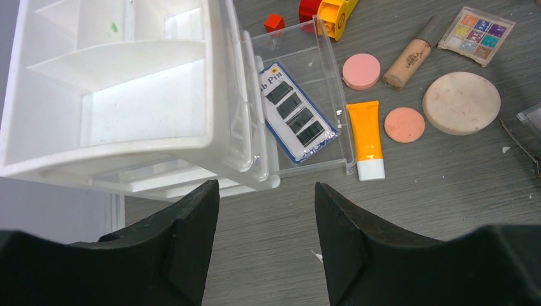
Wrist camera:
The side-to-side move that centers the gripper on the pink compact at (361,69) is 14.0 centimetres to the right.
The lateral move that lines the hand up with the orange tube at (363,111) is 13.8 centimetres to the right.
To be level with the pink compact at (361,69), the gripper must still advance 28.3 centimetres.
As far as I can tell, the orange tube is 40.2 centimetres from the camera.
The Euclidean distance from the gripper fingertips to the white drawer organizer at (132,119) is 17.8 centimetres.
